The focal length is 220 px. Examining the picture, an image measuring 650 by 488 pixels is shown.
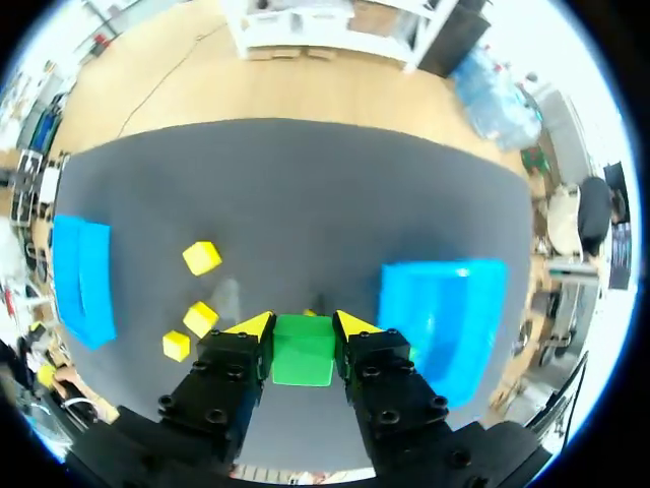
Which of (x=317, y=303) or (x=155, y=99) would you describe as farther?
(x=155, y=99)

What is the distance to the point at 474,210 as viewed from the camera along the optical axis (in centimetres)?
26.2

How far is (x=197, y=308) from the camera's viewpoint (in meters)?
0.235

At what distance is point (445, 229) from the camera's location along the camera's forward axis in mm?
261

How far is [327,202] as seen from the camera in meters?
0.259

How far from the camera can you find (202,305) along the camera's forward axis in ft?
0.816

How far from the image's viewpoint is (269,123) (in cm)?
25.9

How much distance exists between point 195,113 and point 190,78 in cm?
38.2

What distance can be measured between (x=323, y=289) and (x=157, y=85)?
1.887 meters

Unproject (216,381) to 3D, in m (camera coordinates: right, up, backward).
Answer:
(-0.033, -0.051, -0.057)

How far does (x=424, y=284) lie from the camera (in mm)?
253

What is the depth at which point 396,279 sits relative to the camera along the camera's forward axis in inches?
8.39

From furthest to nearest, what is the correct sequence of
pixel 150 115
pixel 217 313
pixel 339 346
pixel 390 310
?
pixel 150 115
pixel 217 313
pixel 390 310
pixel 339 346

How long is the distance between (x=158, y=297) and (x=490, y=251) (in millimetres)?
525

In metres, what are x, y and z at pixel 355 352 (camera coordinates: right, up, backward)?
(0.017, -0.044, -0.074)

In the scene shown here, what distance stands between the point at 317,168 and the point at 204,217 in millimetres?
159

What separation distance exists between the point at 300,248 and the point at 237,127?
0.620 ft

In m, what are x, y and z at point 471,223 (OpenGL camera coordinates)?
(0.243, 0.022, -0.261)

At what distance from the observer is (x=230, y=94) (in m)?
1.018

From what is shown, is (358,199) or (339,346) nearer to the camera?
(339,346)

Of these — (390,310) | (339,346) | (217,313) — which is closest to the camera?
(339,346)

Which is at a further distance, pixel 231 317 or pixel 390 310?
pixel 231 317

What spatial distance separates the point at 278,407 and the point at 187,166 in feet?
1.274
